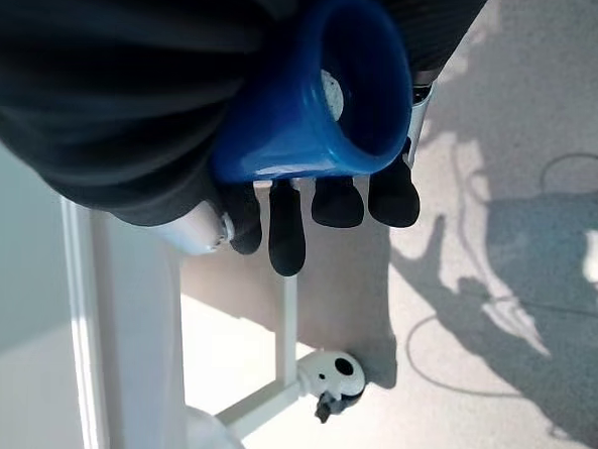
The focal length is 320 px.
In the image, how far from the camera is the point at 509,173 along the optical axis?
49.6 cm

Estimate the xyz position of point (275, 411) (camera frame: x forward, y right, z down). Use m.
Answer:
(0.554, -0.041, 0.331)

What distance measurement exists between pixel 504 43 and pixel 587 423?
0.57 m

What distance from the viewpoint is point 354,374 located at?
64.7 cm

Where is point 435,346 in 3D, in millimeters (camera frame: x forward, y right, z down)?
(577, 247, 222)

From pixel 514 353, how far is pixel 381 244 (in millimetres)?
273

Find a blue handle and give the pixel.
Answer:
(319, 98)

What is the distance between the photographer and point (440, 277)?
22.27 inches

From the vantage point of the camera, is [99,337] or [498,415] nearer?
[99,337]

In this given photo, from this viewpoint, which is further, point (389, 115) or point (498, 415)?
point (498, 415)

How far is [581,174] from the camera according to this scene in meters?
0.44

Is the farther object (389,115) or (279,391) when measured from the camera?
(279,391)

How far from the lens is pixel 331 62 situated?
3.00 inches

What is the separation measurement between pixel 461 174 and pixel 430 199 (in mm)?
64

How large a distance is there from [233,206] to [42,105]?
0.198 feet

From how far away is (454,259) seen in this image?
1.802 feet

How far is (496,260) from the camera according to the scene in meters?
0.51

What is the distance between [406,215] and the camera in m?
0.13
